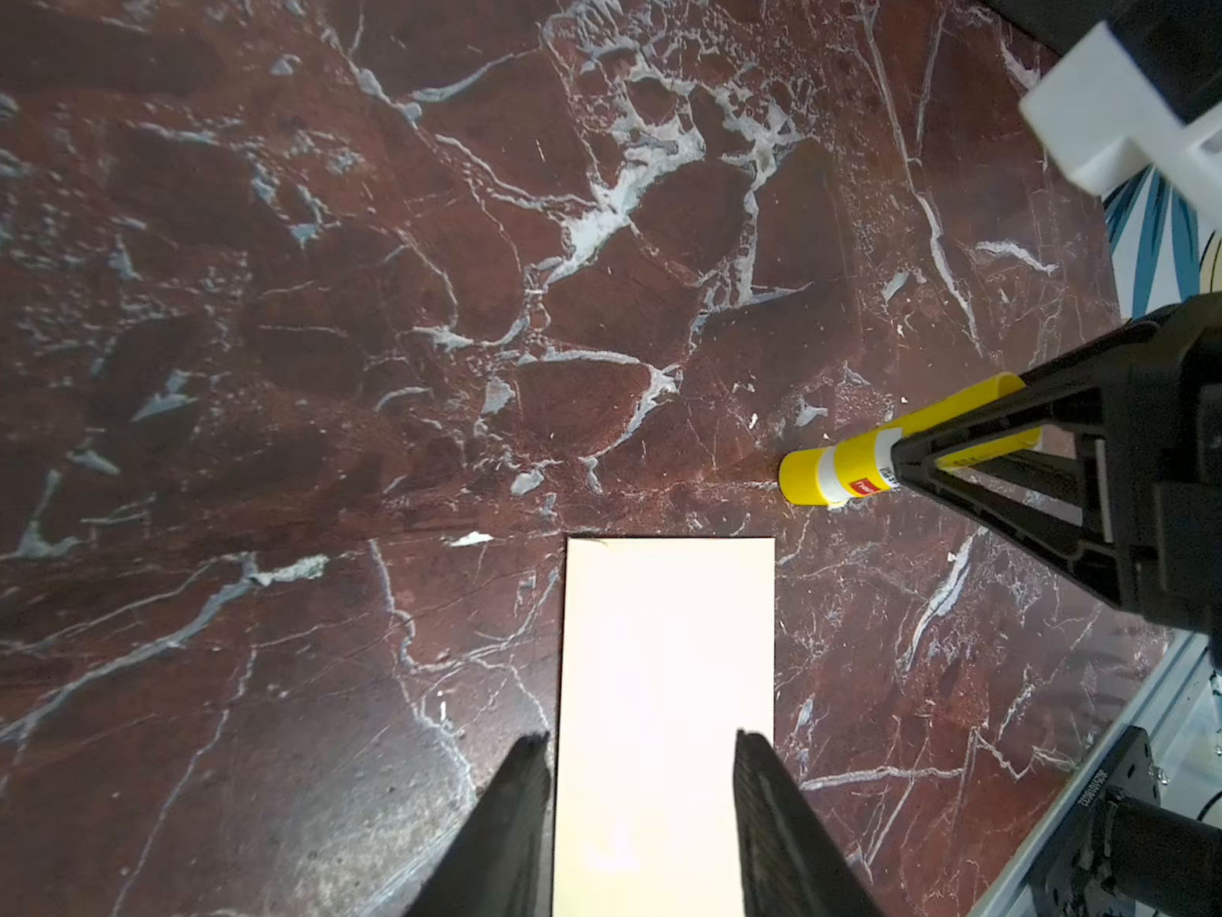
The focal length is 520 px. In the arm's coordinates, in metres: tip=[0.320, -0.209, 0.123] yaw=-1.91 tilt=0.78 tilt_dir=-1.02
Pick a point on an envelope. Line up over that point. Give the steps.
Envelope: pixel (669, 624)
Spot straight below the gripper: (479, 643)
Gap right in the image ≈ 0.080 m
Gap up in the image ≈ -0.001 m
Image right, in the arm's axes = (cos(yaw), sin(yaw)) = (cos(-1.91), sin(-1.91)) = (-0.333, -0.943)
Image up, in the arm's axes = (-sin(yaw), cos(yaw)) = (0.943, -0.333)
Move = gap right · image right + gap up · image up = 0.080 · (-0.333, -0.943) + (-0.001) · (0.943, -0.333) = (-0.028, -0.075) m
Goal = tip + move = (0.320, -0.209) + (-0.028, -0.075) = (0.292, -0.284) m
Length of the move = √((-0.028)² + (-0.075)²) = 0.080 m
Lined up to begin with (within 0.02 m)? 0.080 ≥ 0.02, so no
